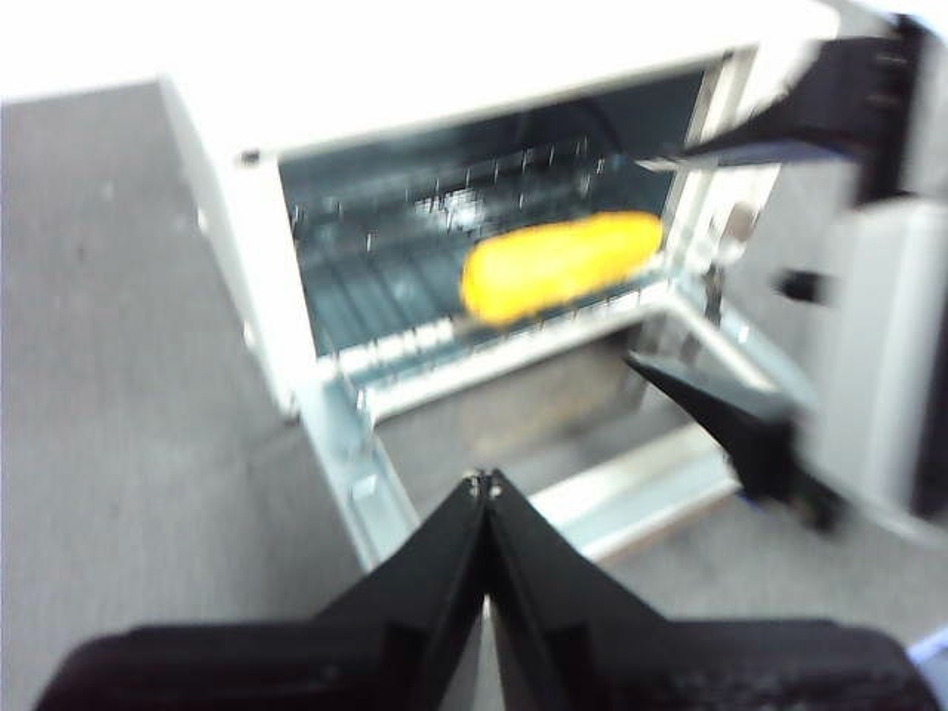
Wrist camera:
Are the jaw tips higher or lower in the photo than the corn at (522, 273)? lower
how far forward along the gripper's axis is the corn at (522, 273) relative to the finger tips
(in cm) ~26.9cm
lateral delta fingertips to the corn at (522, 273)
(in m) right by 0.020m
